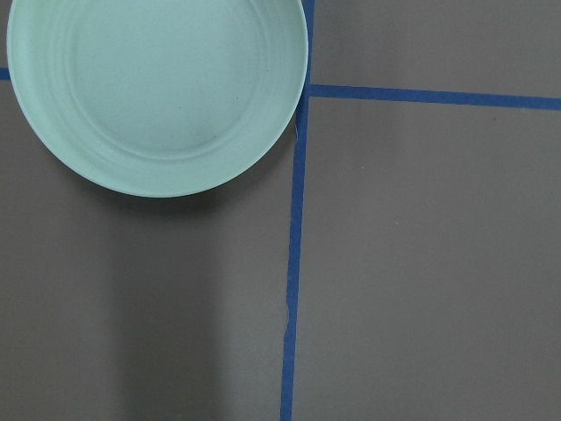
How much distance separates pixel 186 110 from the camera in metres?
0.339

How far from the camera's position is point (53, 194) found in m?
0.343

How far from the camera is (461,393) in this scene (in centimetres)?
36.5

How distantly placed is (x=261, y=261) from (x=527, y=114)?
264 millimetres

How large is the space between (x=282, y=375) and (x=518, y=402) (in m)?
0.215

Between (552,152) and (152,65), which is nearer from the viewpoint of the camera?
(152,65)

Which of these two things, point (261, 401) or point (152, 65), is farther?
point (261, 401)

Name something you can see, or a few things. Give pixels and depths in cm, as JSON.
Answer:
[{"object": "mint plate", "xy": [157, 86], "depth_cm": 33.6}]

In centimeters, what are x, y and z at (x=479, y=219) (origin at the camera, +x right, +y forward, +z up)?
(17.4, 35.8, -0.8)

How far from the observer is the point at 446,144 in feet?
1.161

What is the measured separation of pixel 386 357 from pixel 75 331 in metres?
0.271

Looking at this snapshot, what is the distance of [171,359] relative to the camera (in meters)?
0.355

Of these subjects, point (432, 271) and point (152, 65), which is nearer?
point (152, 65)

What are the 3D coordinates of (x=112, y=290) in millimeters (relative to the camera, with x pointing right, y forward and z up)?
(-144, 349, -68)

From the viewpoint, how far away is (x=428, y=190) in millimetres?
355

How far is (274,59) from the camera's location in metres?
0.334

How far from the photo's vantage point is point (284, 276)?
0.354 m

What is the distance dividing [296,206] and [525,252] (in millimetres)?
206
